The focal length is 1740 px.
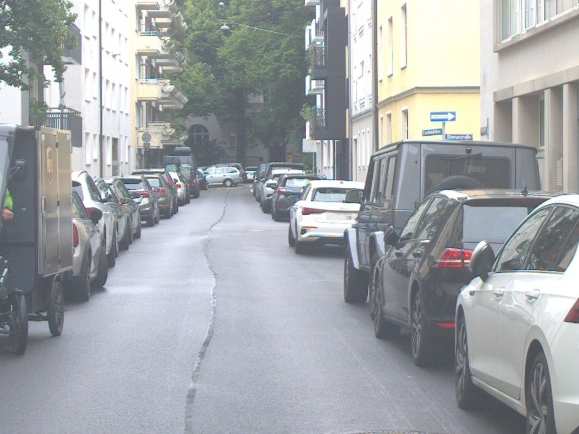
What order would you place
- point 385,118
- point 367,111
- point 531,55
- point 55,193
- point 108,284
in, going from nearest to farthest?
1. point 55,193
2. point 108,284
3. point 531,55
4. point 385,118
5. point 367,111

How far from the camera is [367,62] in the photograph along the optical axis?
254 ft

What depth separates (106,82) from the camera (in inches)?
3101

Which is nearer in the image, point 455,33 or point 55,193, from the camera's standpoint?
point 55,193

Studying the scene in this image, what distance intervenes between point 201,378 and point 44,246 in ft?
11.0

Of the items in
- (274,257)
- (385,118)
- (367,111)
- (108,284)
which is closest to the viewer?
(108,284)

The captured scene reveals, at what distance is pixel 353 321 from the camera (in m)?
18.7

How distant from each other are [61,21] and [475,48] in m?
16.6

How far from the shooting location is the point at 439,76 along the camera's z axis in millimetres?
51994

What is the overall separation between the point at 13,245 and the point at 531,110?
18750mm

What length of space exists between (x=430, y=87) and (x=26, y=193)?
121 feet

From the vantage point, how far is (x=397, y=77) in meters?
63.1

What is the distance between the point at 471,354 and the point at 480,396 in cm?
49

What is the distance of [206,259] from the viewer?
3062 cm

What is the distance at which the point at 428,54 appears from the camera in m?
52.7

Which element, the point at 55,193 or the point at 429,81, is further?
the point at 429,81

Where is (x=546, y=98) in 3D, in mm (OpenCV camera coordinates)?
(4753, -2171, 32322)

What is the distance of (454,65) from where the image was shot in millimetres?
51983

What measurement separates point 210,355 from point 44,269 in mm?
2007

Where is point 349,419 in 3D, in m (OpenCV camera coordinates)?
(0.38, 1.28, 11.07)

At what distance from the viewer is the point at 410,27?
58.0 m

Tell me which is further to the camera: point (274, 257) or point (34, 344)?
point (274, 257)

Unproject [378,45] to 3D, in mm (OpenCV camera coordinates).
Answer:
(3663, -6999, 71556)
